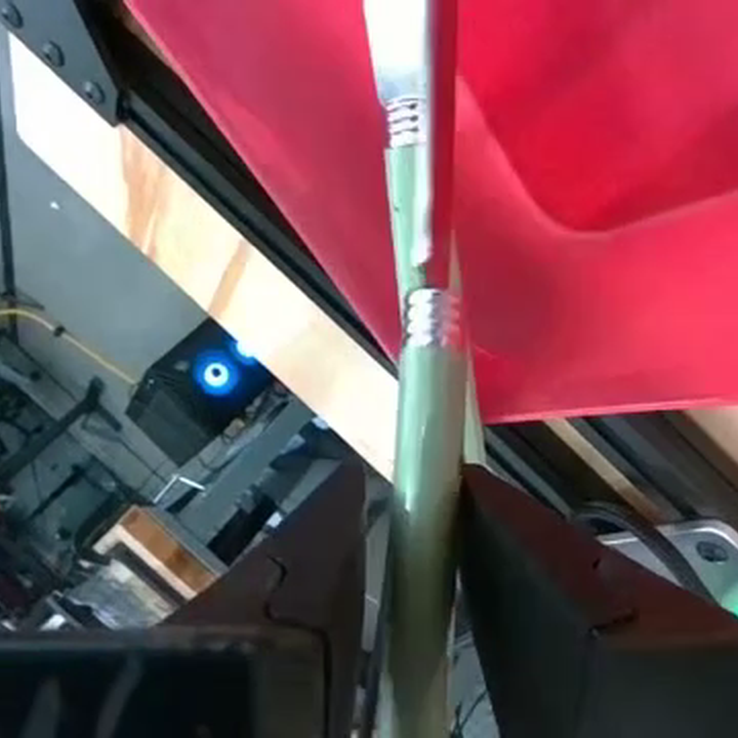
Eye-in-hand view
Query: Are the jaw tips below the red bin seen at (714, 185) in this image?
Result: Yes
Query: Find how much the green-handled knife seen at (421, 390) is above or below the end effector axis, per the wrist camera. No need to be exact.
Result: 22 mm up
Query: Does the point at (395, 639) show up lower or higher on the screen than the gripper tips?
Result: Lower
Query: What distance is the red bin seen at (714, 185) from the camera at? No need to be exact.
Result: Approximately 157 mm
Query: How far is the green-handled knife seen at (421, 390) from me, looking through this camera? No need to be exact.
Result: Approximately 92 mm
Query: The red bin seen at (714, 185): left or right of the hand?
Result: Right
